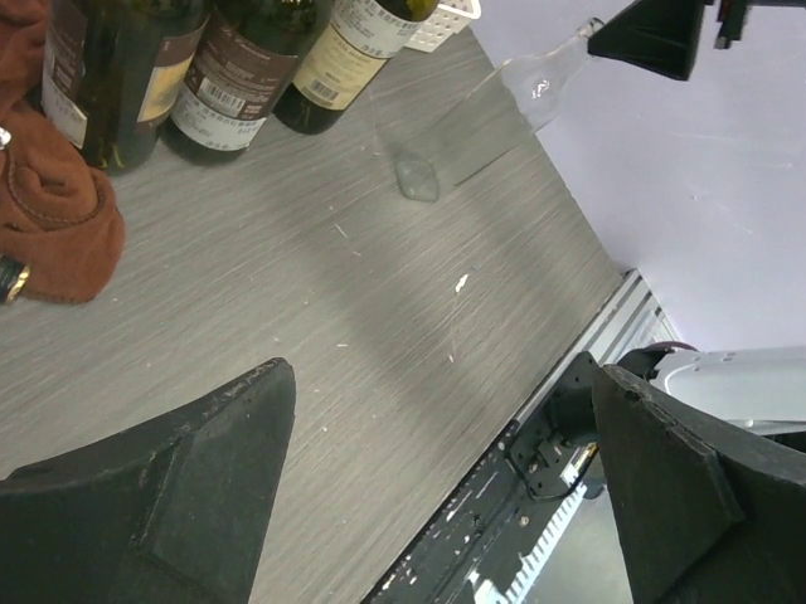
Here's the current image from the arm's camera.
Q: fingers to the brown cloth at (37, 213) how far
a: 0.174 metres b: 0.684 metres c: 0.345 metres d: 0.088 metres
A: c
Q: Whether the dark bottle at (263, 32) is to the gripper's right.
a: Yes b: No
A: b
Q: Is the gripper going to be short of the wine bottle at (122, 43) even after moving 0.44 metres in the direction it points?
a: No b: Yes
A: a
